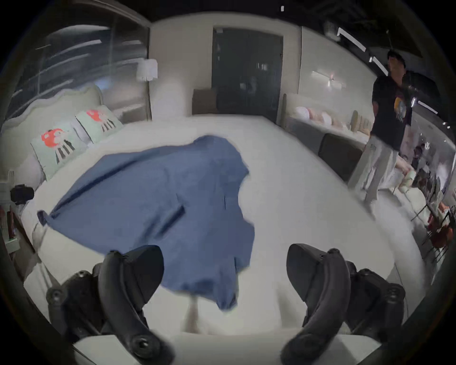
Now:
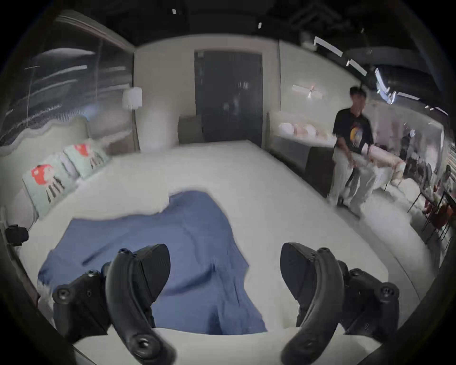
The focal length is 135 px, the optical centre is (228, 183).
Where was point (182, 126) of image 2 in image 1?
[196, 98]
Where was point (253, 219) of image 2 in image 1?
[264, 176]
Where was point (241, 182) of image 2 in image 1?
[253, 146]
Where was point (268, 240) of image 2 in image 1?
[278, 195]
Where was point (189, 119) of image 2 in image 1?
[204, 90]
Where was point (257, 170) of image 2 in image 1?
[270, 139]
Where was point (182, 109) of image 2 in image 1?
[197, 82]
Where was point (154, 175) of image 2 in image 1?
[166, 136]
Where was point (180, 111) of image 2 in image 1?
[195, 84]
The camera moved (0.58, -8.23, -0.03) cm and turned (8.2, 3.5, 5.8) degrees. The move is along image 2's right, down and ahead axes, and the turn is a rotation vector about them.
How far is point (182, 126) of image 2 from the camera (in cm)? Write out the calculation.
In image 1: (196, 98)
Lens distortion: too large to triangulate
Estimated depth ≈ 187.3 cm
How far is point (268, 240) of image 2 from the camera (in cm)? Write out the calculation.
In image 1: (278, 195)
Lens distortion: too large to triangulate
Estimated depth ≈ 31.4 cm
